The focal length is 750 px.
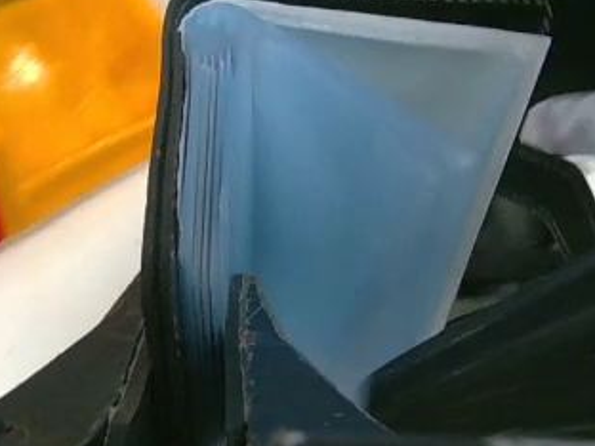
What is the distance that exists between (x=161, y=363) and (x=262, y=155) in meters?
0.073

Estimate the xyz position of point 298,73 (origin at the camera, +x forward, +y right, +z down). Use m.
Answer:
(0.158, 0.000, -0.032)

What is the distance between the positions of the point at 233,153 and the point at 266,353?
0.056 metres

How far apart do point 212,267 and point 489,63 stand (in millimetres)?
85

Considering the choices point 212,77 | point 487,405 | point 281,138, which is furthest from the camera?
point 281,138

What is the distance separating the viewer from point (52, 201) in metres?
0.388

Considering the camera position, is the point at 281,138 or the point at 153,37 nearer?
the point at 281,138

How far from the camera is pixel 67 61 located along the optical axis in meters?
0.438

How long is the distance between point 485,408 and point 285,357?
0.115 ft

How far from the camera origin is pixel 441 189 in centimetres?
18.1

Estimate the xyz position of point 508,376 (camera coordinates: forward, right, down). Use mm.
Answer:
(109, 29, 22)

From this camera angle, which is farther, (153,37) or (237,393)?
(153,37)

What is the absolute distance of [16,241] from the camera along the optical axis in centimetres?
41.0

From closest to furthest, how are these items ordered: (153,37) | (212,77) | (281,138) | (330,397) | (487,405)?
1. (330,397)
2. (487,405)
3. (212,77)
4. (281,138)
5. (153,37)

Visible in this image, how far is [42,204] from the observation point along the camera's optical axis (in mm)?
384

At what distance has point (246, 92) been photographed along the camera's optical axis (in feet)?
0.505

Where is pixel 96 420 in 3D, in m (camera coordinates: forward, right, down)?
(0.076, -0.021, 0.020)

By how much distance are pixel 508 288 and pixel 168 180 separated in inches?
13.92

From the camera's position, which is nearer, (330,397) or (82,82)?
(330,397)

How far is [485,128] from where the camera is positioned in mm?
176

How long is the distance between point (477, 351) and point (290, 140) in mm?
71

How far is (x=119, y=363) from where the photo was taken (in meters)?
0.093

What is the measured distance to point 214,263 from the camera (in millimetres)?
120
